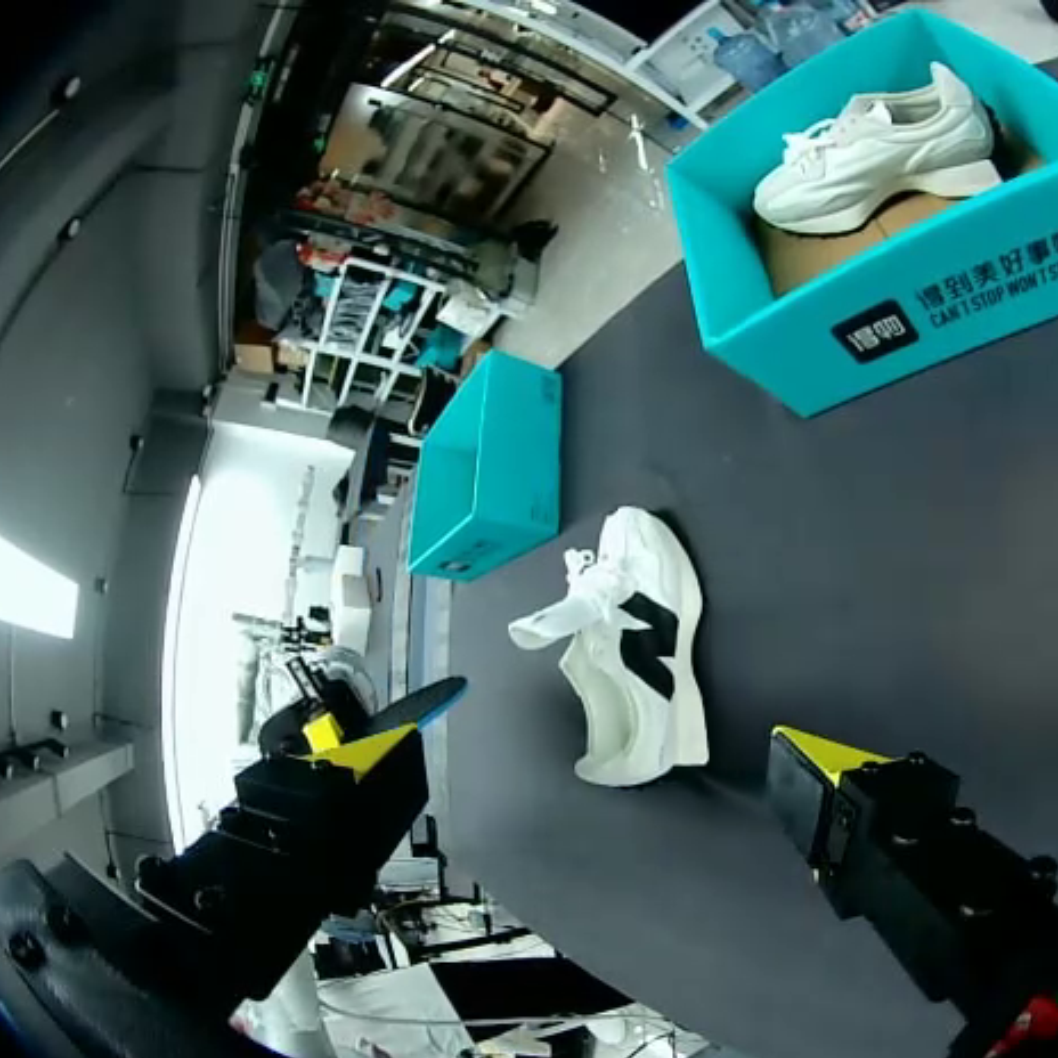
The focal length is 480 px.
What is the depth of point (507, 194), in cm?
390.5
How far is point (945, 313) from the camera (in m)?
0.23
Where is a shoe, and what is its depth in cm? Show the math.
Location: (625, 616)
Edge pixels: (577, 550), (678, 762)
Size in the image = √((678 - 577)² + (762 - 550)²) = 235 px
Real size ≈ 23.9 cm
Distance = focal length × real size / size in the image = 480 × 23.9 / 235 = 48.8 cm
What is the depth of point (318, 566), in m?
3.65
